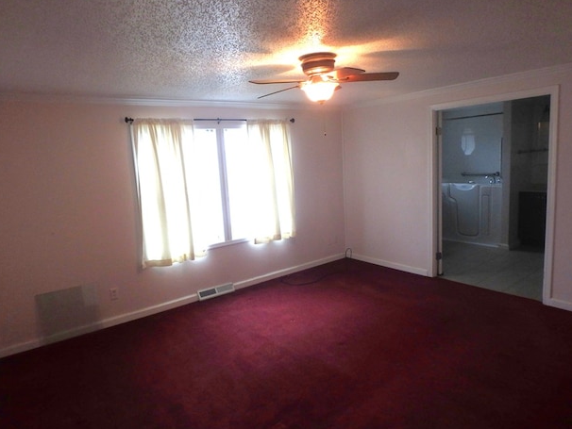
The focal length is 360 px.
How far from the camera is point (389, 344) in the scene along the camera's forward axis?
10.1 ft

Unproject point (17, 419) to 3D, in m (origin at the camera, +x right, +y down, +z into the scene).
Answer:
(-1.78, 1.36, 2.41)

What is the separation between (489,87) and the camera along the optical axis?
3.80 metres

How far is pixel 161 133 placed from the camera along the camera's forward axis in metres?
3.80

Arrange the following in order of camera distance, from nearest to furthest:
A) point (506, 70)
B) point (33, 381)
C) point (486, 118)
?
point (33, 381)
point (506, 70)
point (486, 118)

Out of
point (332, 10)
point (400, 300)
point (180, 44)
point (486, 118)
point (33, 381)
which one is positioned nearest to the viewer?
point (332, 10)

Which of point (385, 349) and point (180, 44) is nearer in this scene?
point (180, 44)

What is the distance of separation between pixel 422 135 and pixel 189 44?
3.27 meters

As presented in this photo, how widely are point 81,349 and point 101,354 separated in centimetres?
26

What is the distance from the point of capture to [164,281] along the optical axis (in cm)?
403

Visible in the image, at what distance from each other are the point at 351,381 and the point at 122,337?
87.3 inches

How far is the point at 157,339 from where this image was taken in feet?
11.1

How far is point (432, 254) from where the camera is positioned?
15.2 ft

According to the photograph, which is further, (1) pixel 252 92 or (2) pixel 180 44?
(1) pixel 252 92

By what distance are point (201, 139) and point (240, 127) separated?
512 mm

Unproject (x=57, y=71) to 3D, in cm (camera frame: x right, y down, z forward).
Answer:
(-159, -100, 251)

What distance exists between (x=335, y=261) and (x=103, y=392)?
11.8 feet

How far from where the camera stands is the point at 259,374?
9.03 feet

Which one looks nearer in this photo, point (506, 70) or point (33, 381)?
point (33, 381)

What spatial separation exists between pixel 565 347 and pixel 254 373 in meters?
2.44

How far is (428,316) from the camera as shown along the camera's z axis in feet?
11.7

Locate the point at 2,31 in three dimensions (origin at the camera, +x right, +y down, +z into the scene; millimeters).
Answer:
(-1378, -889, 1751)

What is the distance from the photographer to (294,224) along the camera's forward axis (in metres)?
4.94
